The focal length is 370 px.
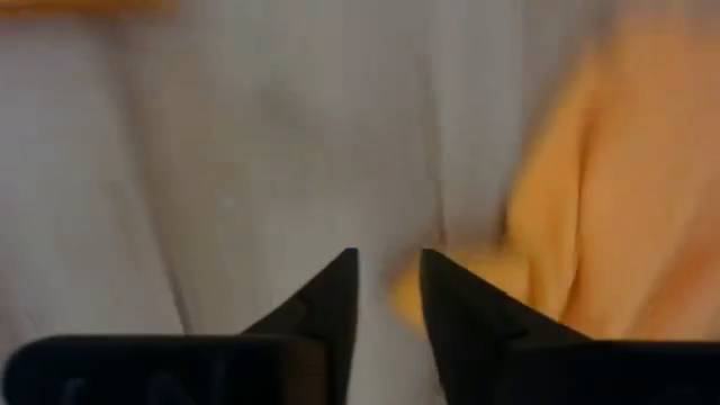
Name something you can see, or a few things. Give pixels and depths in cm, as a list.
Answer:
- orange cloth (609, 203): 19.5 cm

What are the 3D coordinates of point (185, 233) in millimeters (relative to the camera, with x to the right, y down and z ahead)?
(-82, 12, 167)

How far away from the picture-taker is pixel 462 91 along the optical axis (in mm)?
187

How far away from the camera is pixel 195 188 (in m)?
0.164

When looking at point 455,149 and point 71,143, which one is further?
point 455,149

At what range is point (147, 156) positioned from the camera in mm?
157

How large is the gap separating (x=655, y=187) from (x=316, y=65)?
18.4 centimetres

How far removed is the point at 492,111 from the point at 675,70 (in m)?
0.103

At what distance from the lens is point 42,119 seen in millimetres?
145

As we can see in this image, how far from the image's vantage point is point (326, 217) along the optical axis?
183 mm

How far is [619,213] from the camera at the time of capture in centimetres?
19.5

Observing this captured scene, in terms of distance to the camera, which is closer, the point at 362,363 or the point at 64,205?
the point at 64,205

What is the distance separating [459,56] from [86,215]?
188mm

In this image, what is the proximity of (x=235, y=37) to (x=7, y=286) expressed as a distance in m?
0.144

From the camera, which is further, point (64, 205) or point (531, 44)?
point (531, 44)

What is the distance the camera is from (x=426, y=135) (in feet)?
0.613

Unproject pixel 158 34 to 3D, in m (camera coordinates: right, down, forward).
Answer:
(-0.084, -0.071, 0.148)

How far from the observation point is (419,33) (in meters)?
0.175
